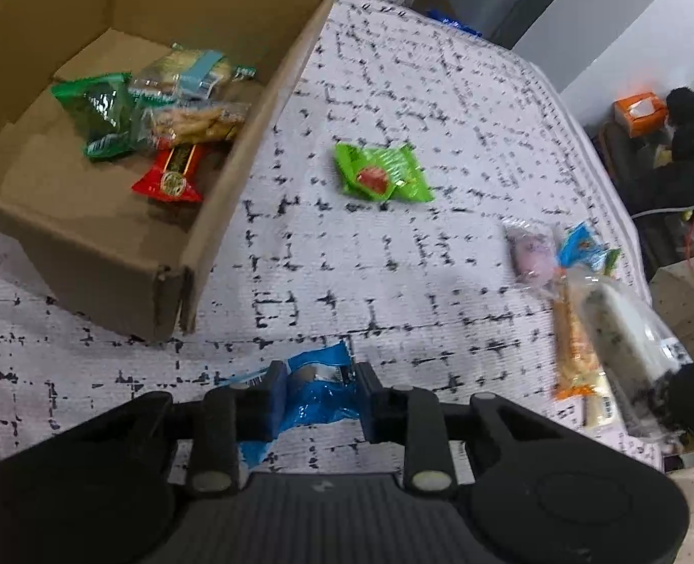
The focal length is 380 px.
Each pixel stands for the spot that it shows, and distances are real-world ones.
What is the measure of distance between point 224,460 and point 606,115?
3.570ft

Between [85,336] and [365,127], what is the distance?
22.9 centimetres

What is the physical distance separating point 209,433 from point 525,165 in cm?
36.1

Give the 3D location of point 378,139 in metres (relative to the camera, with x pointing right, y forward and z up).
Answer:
(0.024, 0.262, 0.105)

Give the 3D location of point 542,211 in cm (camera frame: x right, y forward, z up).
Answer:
(18.1, 31.0, 6.5)

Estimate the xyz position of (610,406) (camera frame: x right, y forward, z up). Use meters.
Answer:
(0.219, 0.241, -0.101)

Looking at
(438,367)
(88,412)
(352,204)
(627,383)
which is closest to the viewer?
(627,383)

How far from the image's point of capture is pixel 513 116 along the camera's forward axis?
14.17 inches

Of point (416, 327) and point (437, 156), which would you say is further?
point (437, 156)

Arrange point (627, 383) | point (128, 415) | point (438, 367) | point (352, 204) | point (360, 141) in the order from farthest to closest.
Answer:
point (360, 141) > point (352, 204) > point (438, 367) > point (627, 383) > point (128, 415)

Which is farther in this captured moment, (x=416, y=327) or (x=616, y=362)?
(x=416, y=327)

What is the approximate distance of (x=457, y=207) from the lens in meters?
0.26

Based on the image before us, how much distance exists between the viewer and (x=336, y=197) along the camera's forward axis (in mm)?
229

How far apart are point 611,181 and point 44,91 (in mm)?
934

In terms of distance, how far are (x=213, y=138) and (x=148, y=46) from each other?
11.3 centimetres

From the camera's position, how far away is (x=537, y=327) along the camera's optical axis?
0.25 metres

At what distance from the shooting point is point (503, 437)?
73 millimetres

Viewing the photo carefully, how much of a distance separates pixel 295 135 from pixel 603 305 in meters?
0.20

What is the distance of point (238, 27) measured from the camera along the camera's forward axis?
0.619ft

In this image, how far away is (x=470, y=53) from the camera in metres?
0.37

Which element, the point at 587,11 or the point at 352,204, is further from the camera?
the point at 587,11

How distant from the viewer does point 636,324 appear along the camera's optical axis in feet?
0.36

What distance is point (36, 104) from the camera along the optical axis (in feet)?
0.48
